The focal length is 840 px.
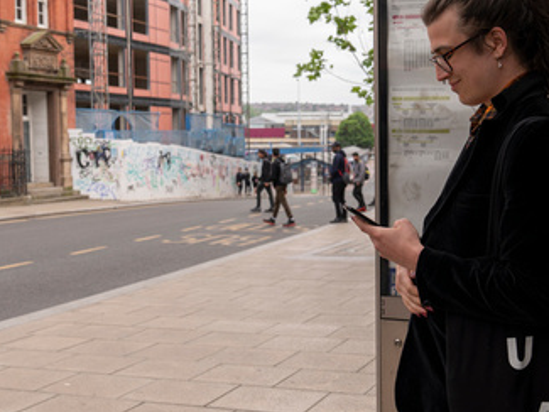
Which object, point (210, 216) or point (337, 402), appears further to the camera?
point (210, 216)

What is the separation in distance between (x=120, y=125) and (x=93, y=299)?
28.7 meters

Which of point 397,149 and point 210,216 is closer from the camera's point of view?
point 397,149

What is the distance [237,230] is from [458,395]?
1634 cm

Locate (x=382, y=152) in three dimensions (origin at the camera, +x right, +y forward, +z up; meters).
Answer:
(0.37, 2.87, 0.18)

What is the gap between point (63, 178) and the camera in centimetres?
3074

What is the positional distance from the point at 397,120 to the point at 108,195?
29.7m

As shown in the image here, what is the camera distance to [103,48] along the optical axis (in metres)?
38.4

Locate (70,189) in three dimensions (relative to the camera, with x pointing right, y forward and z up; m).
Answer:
(-7.10, 30.91, 0.58)

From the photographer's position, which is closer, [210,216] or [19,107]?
[210,216]

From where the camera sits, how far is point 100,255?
1355 cm

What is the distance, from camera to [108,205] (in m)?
28.4

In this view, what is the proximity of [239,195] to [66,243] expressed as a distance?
2625 centimetres

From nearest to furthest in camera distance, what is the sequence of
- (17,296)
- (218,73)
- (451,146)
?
(451,146) → (17,296) → (218,73)

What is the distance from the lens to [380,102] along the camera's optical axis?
2852 millimetres

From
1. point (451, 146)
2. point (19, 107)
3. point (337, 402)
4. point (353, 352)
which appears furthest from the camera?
point (19, 107)

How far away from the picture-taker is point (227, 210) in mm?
25134

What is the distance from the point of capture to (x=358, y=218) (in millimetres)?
1911

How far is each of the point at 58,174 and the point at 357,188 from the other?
48.0ft

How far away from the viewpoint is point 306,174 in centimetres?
4887

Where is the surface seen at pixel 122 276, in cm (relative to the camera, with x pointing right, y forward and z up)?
(-194, 1133, -91)

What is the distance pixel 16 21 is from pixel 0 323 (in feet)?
74.6

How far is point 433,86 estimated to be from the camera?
2787 mm
